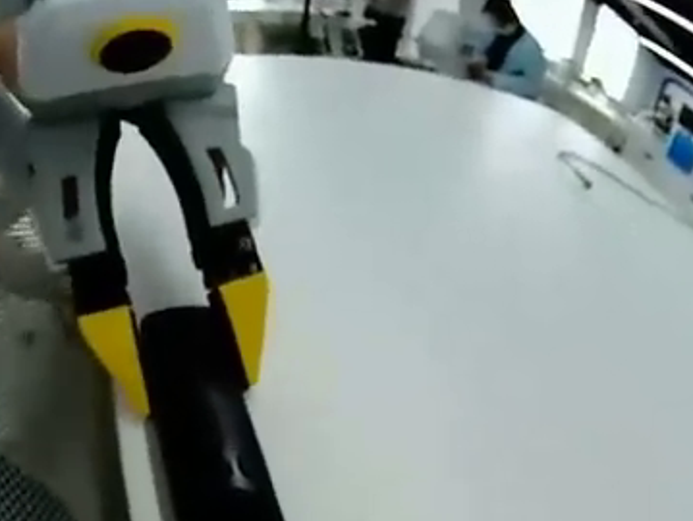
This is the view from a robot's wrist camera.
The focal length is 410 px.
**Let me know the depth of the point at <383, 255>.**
approx. 0.269 metres

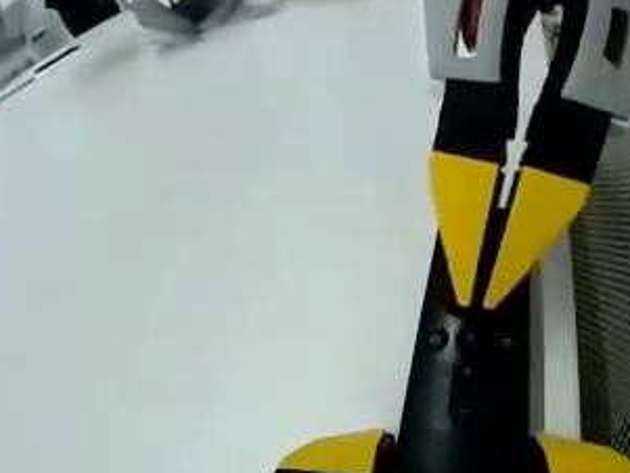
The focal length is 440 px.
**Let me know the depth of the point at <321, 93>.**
approx. 0.331 metres

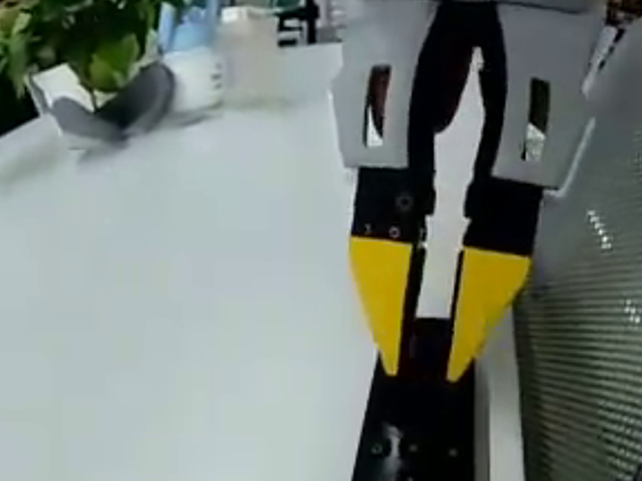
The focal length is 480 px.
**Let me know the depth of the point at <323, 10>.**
approx. 1.754 metres

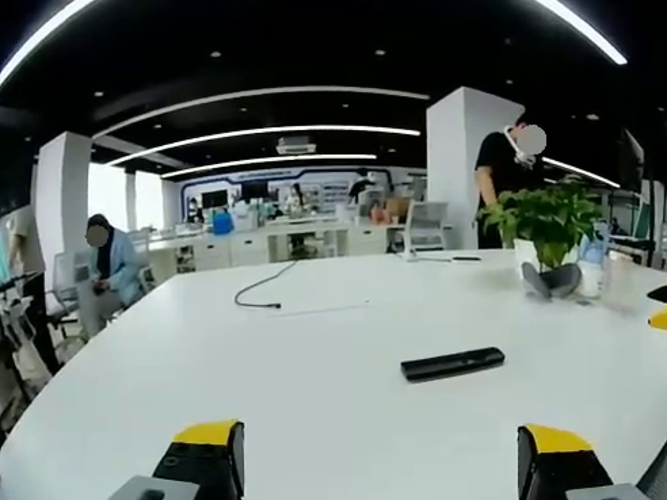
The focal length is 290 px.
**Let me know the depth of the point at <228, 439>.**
approx. 0.083 metres

